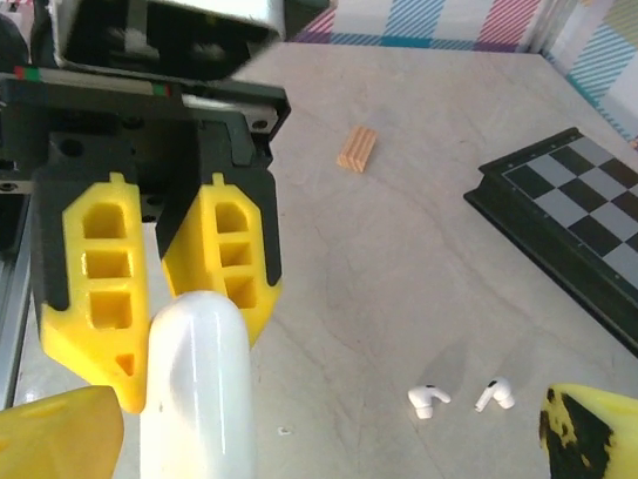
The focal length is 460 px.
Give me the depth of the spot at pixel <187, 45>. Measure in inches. about 4.1 inches
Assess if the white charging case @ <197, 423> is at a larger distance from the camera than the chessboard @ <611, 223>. no
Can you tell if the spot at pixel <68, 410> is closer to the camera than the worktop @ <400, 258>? yes
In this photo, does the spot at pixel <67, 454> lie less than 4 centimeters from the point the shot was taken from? no
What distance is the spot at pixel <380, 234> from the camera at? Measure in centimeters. about 43.5 centimeters
